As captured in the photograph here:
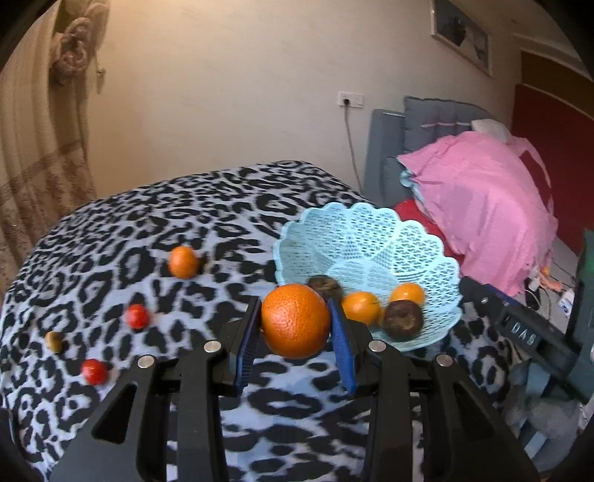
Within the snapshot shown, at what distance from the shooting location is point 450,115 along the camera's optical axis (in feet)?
3.631

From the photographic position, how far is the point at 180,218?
358 millimetres

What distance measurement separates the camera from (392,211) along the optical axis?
0.987ft

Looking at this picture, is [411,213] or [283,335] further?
[411,213]

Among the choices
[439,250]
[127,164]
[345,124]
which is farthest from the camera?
[345,124]

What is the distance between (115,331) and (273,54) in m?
1.274

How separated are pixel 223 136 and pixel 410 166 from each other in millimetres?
1038

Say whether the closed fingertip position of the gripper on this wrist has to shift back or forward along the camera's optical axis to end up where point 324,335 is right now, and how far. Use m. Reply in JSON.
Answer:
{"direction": "back", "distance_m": 0.030}

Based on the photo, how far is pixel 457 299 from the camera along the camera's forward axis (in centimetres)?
19.7

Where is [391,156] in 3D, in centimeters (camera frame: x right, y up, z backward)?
(61.0, 55.5, -126.5)

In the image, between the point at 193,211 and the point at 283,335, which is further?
the point at 193,211

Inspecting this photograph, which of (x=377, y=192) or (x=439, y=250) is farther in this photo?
(x=377, y=192)

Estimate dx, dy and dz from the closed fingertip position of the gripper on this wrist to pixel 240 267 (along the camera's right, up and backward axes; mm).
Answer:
(-67, 6, -153)

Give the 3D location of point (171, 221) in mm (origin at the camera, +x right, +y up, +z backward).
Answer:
(-209, 40, -350)

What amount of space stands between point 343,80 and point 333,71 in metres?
0.079

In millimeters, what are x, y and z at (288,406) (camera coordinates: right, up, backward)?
(-5, -137, -159)

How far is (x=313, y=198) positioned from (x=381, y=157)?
1.082 meters

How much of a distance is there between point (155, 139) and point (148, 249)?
97.2 centimetres

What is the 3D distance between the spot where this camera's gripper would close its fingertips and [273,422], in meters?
0.114

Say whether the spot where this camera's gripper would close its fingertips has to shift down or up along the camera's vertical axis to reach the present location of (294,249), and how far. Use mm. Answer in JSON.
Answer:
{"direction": "up", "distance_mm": 29}

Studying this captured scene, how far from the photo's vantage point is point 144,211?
37.4cm

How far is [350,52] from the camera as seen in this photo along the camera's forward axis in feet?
3.116

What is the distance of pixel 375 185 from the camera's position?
1.378 meters

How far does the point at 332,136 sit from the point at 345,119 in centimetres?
13.6

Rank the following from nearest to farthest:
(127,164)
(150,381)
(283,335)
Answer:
1. (150,381)
2. (283,335)
3. (127,164)

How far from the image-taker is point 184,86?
0.827 m

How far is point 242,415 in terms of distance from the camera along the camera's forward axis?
14.8 centimetres
